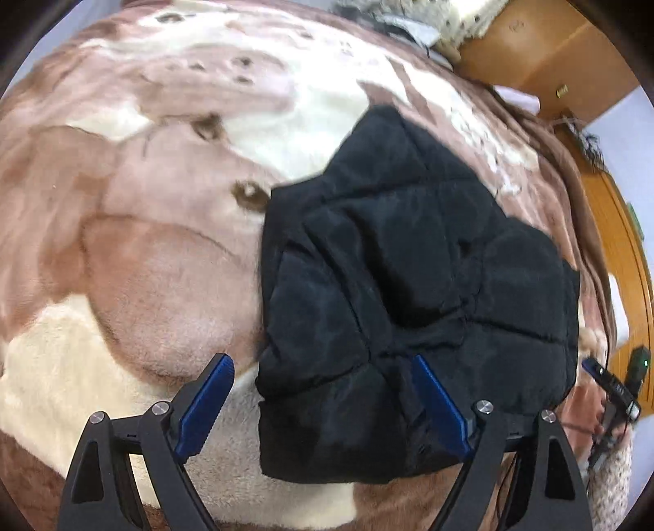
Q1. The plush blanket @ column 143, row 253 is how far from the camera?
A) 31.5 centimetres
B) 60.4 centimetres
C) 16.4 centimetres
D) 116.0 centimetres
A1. C)

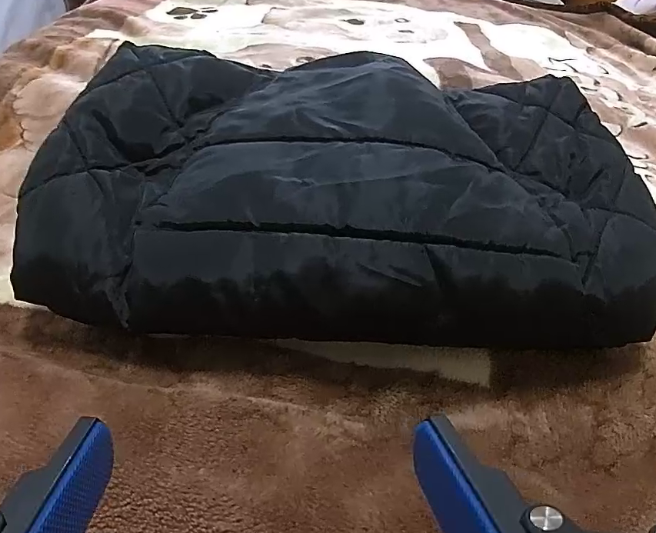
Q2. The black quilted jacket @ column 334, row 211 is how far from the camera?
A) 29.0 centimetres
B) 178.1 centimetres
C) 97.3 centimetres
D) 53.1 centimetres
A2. A)

